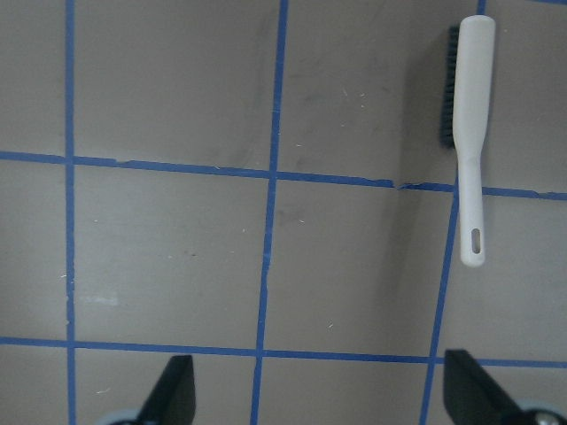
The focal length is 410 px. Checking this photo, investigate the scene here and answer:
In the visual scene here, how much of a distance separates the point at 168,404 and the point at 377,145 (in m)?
0.443

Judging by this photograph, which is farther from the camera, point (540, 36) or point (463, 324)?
point (463, 324)

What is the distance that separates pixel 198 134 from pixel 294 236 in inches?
6.80

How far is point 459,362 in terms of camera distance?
133mm

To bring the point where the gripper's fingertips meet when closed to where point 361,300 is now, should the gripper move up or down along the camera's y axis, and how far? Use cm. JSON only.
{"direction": "down", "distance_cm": 5.7}

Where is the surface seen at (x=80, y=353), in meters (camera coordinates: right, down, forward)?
(-0.265, 0.182, 0.533)

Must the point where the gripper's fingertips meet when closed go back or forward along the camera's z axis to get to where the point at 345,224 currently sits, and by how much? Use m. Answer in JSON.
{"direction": "forward", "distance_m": 0.364}

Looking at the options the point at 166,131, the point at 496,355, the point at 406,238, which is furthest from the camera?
the point at 496,355

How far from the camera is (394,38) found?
0.489m

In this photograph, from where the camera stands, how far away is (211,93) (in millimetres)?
487

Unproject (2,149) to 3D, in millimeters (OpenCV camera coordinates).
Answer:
(-334, -77, 484)

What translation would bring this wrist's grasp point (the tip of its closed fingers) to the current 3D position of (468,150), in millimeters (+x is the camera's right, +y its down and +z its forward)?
(193, -128, 299)

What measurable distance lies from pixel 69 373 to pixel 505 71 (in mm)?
673

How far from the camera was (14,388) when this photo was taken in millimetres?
536

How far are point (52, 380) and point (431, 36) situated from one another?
2.118 feet

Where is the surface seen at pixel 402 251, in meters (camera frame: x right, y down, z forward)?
(0.153, 0.048, 0.535)

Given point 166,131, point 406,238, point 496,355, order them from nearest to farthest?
1. point 166,131
2. point 406,238
3. point 496,355

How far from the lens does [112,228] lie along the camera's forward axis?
19.98 inches

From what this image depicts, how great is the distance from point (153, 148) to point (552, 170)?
0.504m

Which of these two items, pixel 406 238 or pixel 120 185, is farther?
pixel 406 238

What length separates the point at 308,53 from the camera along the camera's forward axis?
1.595ft

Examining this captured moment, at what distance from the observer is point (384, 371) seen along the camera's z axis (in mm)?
563

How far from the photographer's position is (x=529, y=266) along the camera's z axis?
0.549 meters

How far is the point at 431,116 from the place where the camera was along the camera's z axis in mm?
508

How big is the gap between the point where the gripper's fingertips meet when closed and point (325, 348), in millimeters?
412

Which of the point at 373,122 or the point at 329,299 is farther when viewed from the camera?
the point at 329,299

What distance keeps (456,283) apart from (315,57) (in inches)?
13.54
